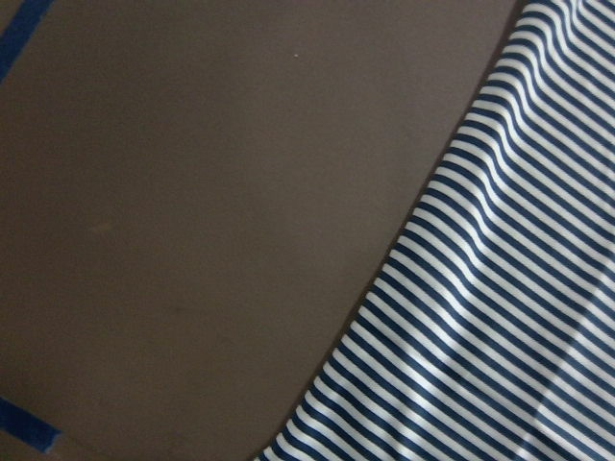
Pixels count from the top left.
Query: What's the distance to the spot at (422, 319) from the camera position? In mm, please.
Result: 171 millimeters from the camera.
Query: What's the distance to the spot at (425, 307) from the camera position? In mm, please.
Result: 171 millimeters from the camera.
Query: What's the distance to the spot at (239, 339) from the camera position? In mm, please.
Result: 171 millimeters from the camera.
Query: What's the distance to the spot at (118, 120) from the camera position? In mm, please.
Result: 174 millimeters from the camera.
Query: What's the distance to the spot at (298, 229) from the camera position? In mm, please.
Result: 174 millimeters from the camera.
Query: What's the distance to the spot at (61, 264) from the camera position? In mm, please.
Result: 170 millimeters from the camera.
